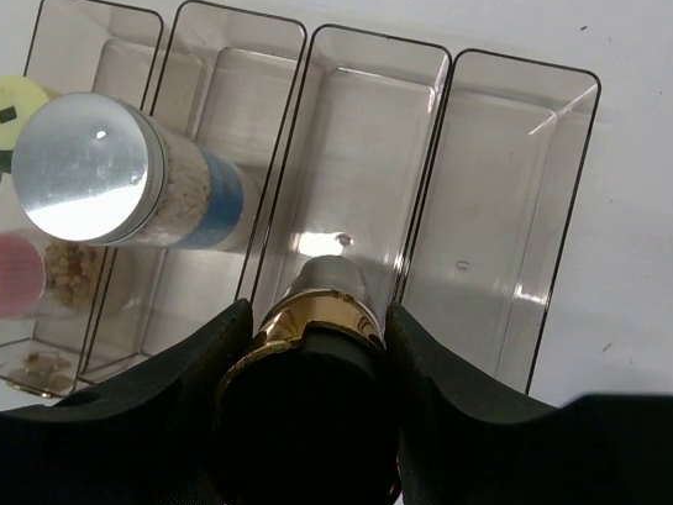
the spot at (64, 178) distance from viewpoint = 179 mm
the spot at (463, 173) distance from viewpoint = 315 mm
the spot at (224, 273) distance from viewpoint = 330 mm
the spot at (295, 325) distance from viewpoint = 112 mm
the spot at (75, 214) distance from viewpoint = 179 mm
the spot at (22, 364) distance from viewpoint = 299 mm
